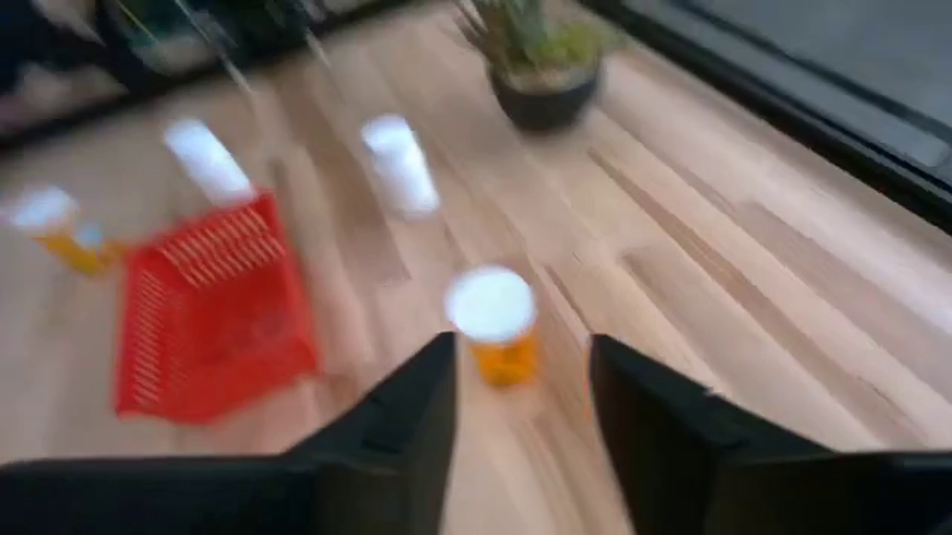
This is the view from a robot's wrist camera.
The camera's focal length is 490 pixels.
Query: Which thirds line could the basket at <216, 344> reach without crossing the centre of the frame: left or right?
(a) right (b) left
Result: (b)
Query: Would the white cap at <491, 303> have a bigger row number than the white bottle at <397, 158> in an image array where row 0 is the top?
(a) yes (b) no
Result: (a)
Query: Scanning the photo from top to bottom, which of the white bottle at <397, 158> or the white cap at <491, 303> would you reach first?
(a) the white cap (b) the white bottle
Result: (b)
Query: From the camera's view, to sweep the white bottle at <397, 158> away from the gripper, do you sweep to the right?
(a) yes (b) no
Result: (b)
